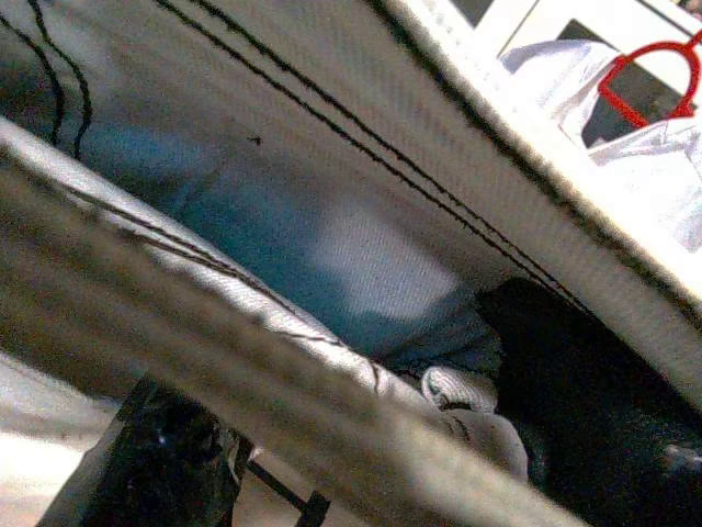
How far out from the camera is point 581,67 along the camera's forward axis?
0.407 meters

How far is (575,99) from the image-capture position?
0.419 meters

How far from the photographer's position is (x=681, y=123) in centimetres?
34.4

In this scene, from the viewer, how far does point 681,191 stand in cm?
33.7
